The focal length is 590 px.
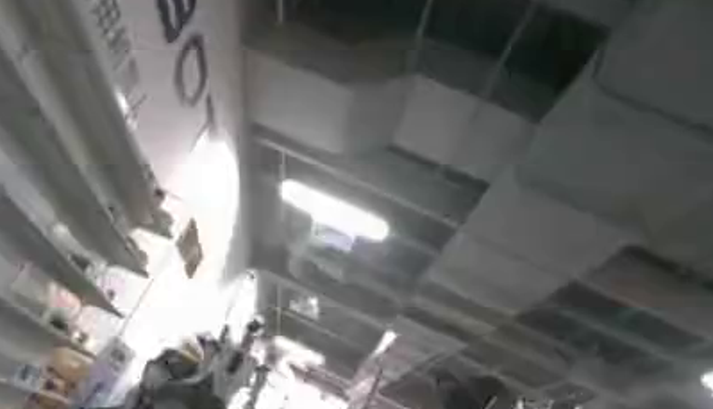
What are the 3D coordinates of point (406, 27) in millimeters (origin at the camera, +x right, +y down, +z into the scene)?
(438, -1594, 5560)

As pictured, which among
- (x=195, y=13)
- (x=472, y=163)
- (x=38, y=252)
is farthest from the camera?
(x=472, y=163)

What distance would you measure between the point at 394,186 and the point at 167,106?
3.203 metres

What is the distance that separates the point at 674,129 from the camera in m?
3.627

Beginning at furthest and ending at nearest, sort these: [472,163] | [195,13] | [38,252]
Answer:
[472,163]
[195,13]
[38,252]

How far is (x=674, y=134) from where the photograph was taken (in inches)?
144.60

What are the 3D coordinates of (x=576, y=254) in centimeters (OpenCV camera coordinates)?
(201.9, 47.3, 564.7)

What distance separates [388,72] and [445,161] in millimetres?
1381

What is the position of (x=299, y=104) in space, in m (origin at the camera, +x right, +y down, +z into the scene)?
(-0.567, -0.960, 5.798)

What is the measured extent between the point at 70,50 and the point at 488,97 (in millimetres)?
3745

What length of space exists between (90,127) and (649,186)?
141.35 inches

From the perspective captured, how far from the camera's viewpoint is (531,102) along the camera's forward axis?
5.313 m

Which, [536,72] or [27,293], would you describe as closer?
[27,293]

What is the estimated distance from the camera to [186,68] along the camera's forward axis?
4209 mm

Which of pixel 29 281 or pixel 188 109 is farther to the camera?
pixel 188 109

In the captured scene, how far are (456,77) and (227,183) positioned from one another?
9.362ft

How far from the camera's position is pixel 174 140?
452.6 centimetres

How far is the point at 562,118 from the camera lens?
13.131ft

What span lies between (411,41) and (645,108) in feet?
8.107

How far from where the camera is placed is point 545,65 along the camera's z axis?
5.232 metres

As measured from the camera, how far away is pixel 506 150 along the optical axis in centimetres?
579.7

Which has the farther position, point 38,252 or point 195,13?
point 195,13

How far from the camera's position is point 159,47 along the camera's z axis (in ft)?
11.969
